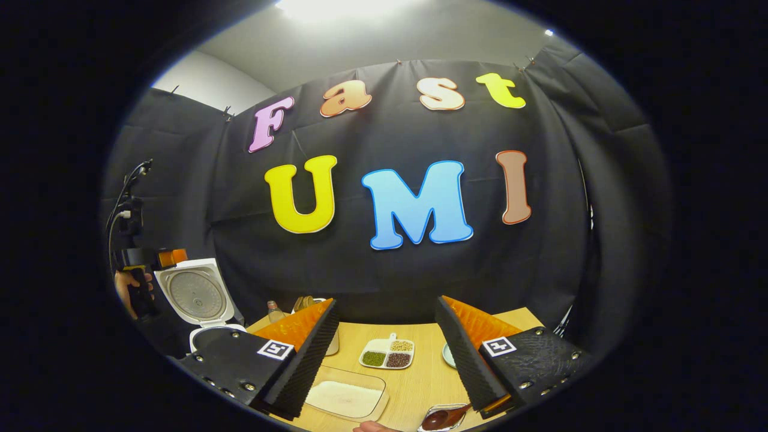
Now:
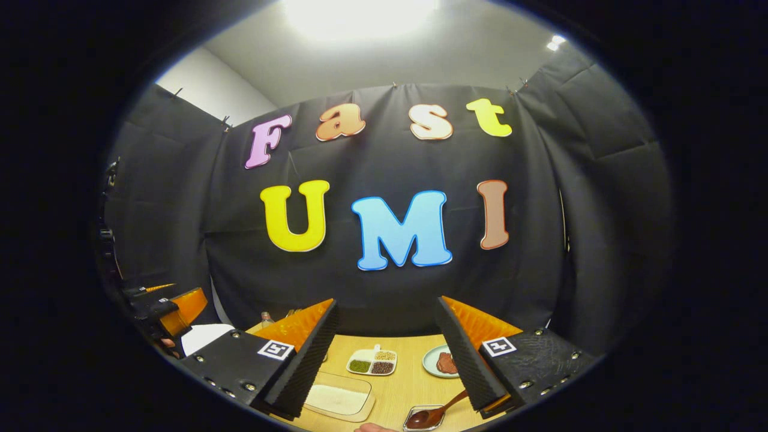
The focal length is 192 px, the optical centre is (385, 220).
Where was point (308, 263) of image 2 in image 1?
[318, 245]
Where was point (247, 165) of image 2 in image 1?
[250, 149]
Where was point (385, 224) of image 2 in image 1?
[399, 197]
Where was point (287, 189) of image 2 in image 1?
[292, 168]
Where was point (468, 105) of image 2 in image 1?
[477, 79]
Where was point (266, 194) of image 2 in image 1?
[271, 175]
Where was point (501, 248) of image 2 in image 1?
[524, 223]
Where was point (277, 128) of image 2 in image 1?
[279, 110]
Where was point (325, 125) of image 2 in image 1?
[329, 101]
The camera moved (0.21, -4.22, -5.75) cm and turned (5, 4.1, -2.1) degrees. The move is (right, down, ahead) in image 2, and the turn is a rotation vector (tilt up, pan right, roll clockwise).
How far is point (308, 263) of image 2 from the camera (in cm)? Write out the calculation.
Same point in image 1: (318, 245)
Lens distortion: too large to triangulate
Depth ≈ 70.0 cm
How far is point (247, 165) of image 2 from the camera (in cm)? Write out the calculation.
Same point in image 1: (250, 149)
Lens distortion: too large to triangulate
Depth ≈ 75.3 cm
